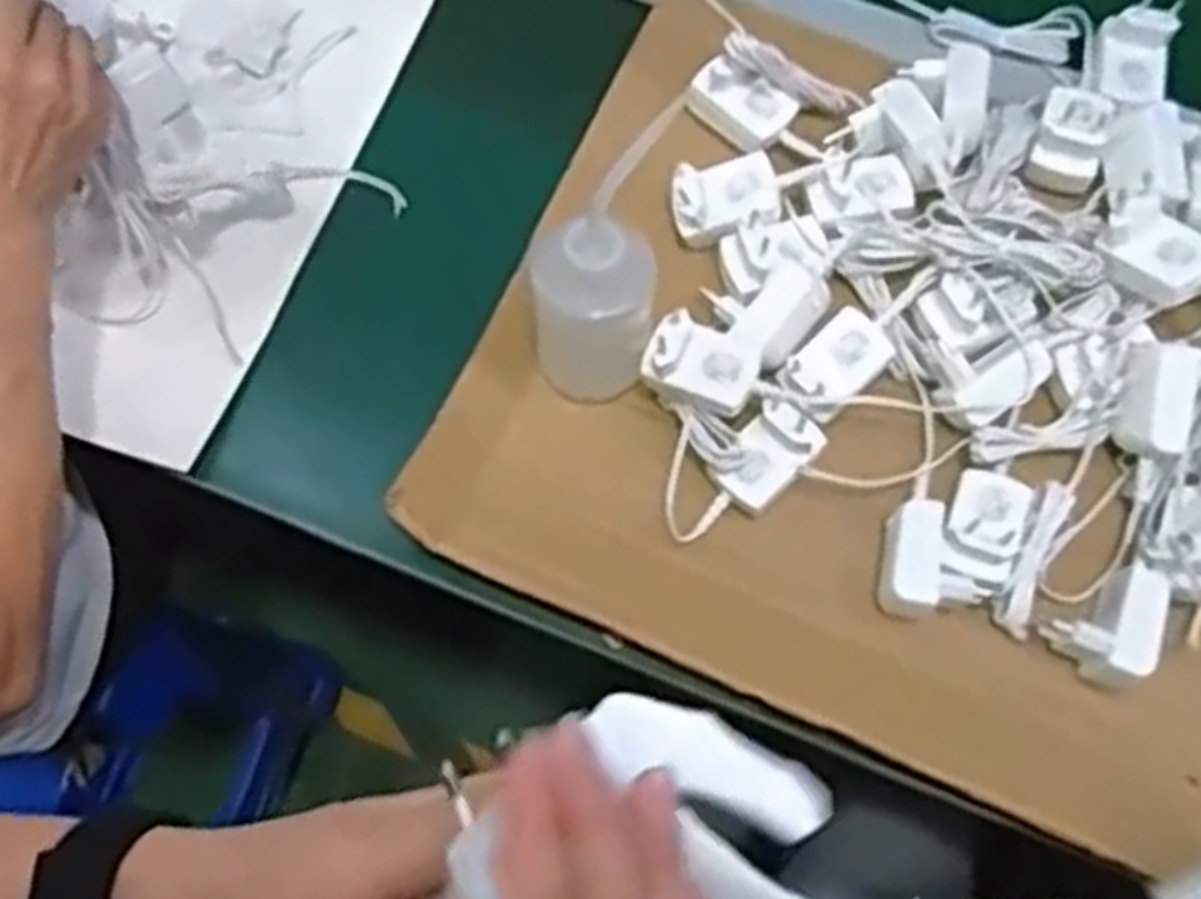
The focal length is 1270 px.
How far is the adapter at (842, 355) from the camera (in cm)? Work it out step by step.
Endpoints: (796, 405), (879, 322)
True size ≈ 6.4 cm
Size in pixels = √((879 − 796)² + (405 − 322)²) = 117 px
Distance from the camera = focal length × true size ÷ size in pixels = 1270 × 6.4 ÷ 117 = 69.5 cm
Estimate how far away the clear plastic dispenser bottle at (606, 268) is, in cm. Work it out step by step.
Endpoints: (655, 117), (612, 400)
True size ≈ 15.0 cm
Size in pixels = √((655 − 612)² + (400 − 117)²) = 286 px
Distance from the camera = focal length × true size ÷ size in pixels = 1270 × 15.0 ÷ 286 = 66.6 cm
